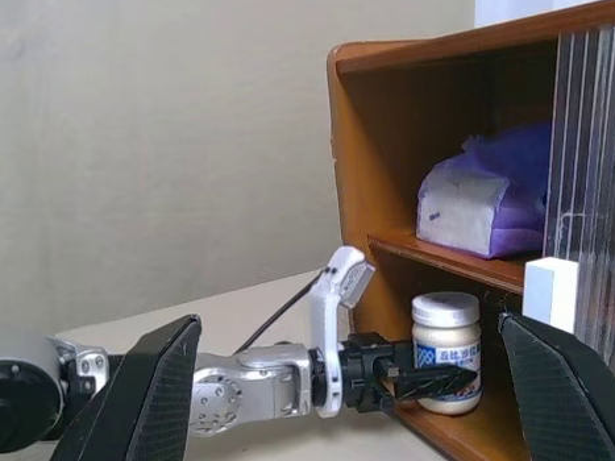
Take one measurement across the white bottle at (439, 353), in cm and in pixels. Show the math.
Actual size ≈ 5.0 cm
Opposite edges: (415, 354), (480, 352)
Size in pixels = √((480 − 415)² + (354 − 352)²) = 65 px
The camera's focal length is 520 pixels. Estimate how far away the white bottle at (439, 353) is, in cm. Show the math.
Distance = focal length × actual size ÷ size in pixels = 520 × 5.0 ÷ 65 = 40.0 cm
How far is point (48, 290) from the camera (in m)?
0.902
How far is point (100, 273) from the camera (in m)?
0.935
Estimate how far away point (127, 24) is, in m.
0.840
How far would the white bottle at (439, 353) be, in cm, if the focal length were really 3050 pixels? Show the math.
Distance = focal length × actual size ÷ size in pixels = 3050 × 5.0 ÷ 65 = 234.6 cm
